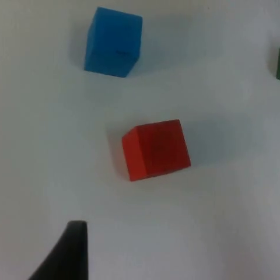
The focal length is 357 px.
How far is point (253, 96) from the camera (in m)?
0.439
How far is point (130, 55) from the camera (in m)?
0.359
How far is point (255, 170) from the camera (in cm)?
41.4
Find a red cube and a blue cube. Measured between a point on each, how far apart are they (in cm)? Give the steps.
Red cube: pixel (156, 149), depth ~ 34.2 cm
Blue cube: pixel (112, 43), depth ~ 35.9 cm
Gap across the image ~ 11.4 cm
Depth gap = 35.9 - 34.2 = 1.7 cm
Distance = sqrt(gap across the image**2 + depth gap**2) = sqrt(11.4**2 + 1.7**2) = 11.5 cm
